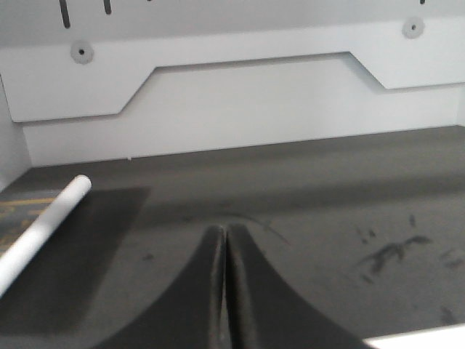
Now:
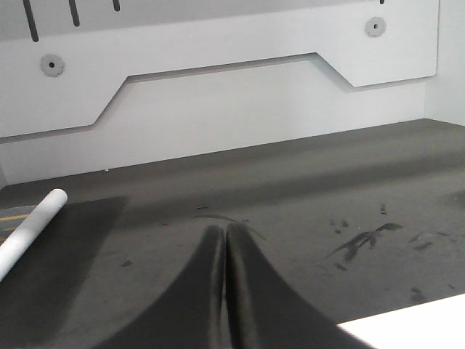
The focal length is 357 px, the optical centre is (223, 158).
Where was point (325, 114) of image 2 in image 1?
[354, 115]
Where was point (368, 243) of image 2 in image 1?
[397, 256]
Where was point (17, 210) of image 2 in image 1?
[42, 193]
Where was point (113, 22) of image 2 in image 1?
[145, 11]
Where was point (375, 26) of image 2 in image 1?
[413, 27]
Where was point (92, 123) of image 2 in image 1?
[118, 112]
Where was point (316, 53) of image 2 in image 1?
[349, 52]
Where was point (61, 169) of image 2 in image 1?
[85, 155]
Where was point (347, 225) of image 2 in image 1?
[375, 235]
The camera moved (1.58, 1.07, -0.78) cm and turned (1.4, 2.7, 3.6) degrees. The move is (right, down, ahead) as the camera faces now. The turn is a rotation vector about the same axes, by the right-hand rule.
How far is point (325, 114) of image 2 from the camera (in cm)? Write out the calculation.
Same point in image 1: (354, 115)
Lens distortion: small
Corrected for the turn = (354, 115) rotated by (-1.4, -2.7, -3.6) degrees = (332, 117)
Shift in x = 332 − 325 = 7 px, too small to triangulate
Estimated depth ≈ 105.6 cm
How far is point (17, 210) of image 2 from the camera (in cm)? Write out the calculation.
Same point in image 1: (42, 193)
Lens distortion: small
Corrected for the turn = (42, 193) rotated by (-1.4, -2.7, -3.6) degrees = (23, 215)
Shift in x = 23 − 17 = 6 px, too small to triangulate
Estimated depth ≈ 72.3 cm
